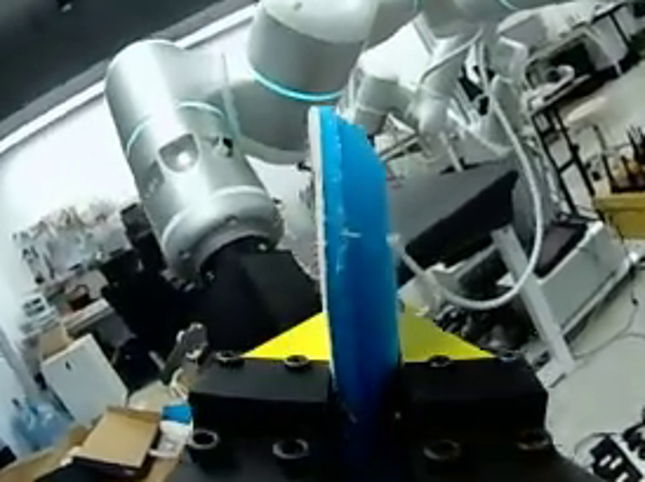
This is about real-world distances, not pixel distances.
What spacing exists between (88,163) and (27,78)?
40.27 inches

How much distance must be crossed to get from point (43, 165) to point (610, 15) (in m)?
6.641

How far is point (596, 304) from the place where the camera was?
5.476ft

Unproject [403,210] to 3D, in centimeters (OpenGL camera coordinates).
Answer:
(26.8, 10.0, -163.4)

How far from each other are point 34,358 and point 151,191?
4670 millimetres

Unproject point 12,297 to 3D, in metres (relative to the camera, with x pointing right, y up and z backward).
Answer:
(-3.142, -0.744, -4.379)

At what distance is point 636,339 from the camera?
1449mm

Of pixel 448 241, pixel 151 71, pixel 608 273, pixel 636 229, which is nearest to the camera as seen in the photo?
pixel 151 71

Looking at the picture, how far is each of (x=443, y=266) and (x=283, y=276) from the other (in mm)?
1981

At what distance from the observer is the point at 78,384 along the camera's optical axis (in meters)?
3.514

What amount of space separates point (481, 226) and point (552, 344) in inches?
21.56

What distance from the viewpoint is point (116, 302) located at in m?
3.300

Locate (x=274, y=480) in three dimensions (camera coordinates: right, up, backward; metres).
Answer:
(-0.008, -0.039, -0.073)

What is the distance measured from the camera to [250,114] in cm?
41.8

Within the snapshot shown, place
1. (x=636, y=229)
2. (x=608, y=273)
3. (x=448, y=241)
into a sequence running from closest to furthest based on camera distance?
(x=448, y=241) < (x=608, y=273) < (x=636, y=229)

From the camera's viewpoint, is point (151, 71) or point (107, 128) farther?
point (107, 128)

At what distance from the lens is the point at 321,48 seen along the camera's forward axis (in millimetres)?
393

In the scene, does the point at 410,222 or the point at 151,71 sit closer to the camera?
the point at 151,71

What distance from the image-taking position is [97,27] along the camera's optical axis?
391.7cm

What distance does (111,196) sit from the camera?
4524 millimetres

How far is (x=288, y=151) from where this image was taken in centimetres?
43.9

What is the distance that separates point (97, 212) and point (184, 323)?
1759 millimetres

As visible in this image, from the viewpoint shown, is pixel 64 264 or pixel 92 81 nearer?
pixel 92 81
